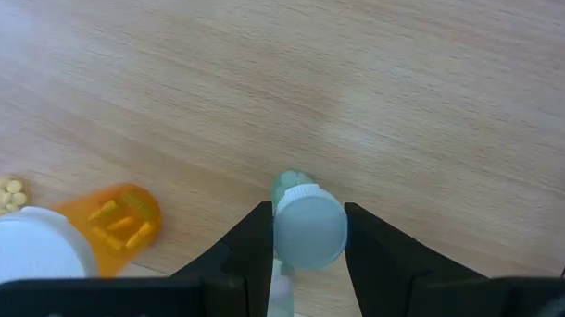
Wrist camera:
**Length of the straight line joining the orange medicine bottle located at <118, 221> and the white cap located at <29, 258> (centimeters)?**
~4.4 cm

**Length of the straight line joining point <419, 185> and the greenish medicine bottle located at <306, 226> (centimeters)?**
~9.1 cm

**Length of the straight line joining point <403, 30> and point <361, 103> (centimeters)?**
~4.1 cm

